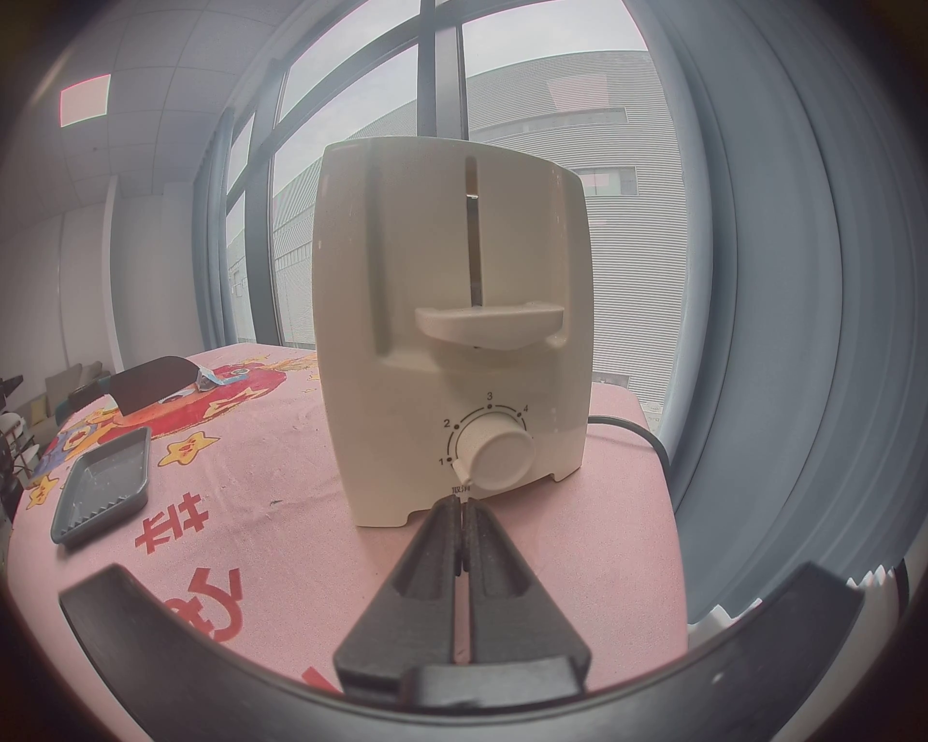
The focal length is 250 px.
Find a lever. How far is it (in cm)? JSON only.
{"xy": [488, 324], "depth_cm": 7.1}
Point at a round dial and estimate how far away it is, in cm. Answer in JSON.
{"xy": [494, 456], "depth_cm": 9.0}
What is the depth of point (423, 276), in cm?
8.1
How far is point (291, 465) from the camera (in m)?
0.141
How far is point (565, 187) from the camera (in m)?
0.091
